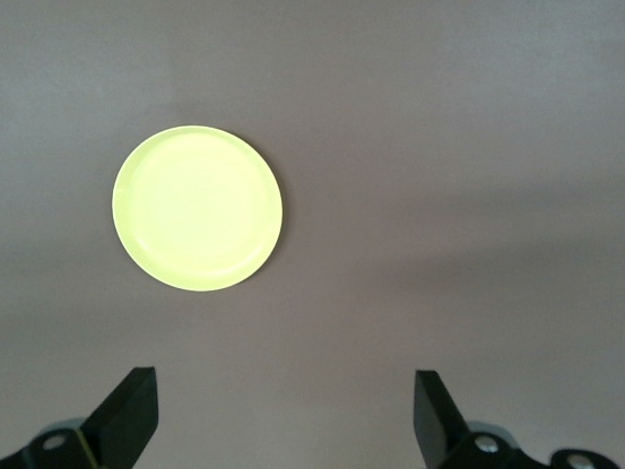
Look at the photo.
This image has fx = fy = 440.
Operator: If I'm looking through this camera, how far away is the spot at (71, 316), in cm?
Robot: I'd say 53 centimeters.
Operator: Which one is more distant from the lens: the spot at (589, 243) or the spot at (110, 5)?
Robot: The spot at (589, 243), I'd say.
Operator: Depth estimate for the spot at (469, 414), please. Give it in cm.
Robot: About 57 centimeters.
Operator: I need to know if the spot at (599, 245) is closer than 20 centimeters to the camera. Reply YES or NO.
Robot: NO.
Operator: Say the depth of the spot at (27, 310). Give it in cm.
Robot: About 53 centimeters.
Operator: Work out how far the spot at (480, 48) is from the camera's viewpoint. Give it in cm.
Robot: 46 centimeters.
